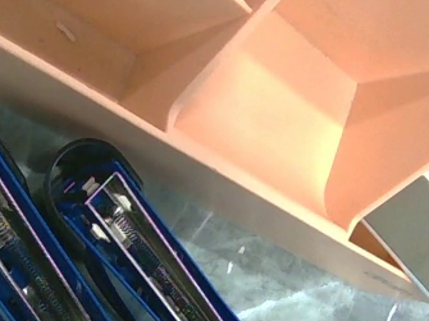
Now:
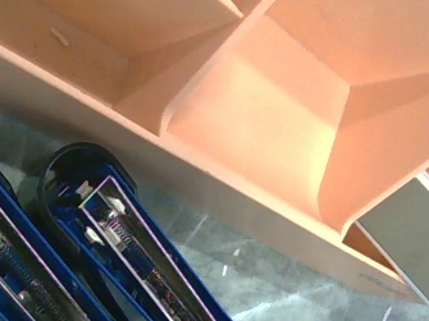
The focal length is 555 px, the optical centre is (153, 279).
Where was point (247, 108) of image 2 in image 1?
[254, 104]
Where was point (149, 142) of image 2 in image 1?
[155, 138]
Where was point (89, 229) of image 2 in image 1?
[94, 226]
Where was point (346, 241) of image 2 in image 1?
[352, 238]
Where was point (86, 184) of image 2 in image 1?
[92, 181]
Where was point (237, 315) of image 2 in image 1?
[242, 312]
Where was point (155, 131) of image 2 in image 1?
[162, 126]
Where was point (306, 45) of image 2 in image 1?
[313, 41]
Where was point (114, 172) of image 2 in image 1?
[120, 168]
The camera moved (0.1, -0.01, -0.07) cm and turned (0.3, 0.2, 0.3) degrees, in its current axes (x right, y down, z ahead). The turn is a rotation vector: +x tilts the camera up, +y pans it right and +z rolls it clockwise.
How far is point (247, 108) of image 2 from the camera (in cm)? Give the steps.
Match in image 1: (254, 104)
Lens distortion: small
Without the rotation = (254, 104) rotated by (-0.3, -0.2, -0.3) degrees = (251, 107)
Disparity in x = 251 − 247 = 4 px, too small to triangulate
Estimated depth ≈ 17.7 cm
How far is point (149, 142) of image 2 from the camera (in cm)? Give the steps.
Match in image 1: (155, 138)
Lens distortion: small
Without the rotation = (155, 138) rotated by (-0.3, -0.2, -0.3) degrees = (152, 141)
Disparity in x = 152 − 149 = 3 px, too small to triangulate
Estimated depth ≈ 14.3 cm
